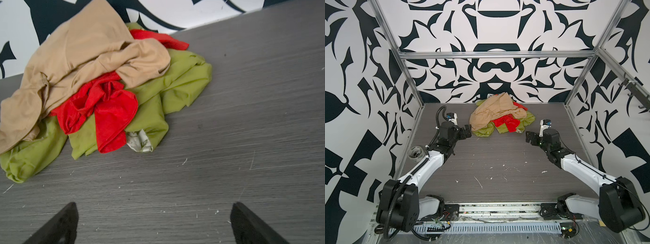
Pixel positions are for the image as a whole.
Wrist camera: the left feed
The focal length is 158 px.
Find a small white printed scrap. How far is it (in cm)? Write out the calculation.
Position in the image: (139, 143)
Opposite edges: (127, 144), (149, 140)
Apparent span = √((149 − 127)² + (144 − 140)²) = 22 px
Actual span ≈ 3.6 cm
Depth = focal length × actual span / apparent span = 158 × 3.6 / 22 = 25.9 cm
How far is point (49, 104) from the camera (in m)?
0.31
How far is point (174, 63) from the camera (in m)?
0.26
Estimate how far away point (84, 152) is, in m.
0.30
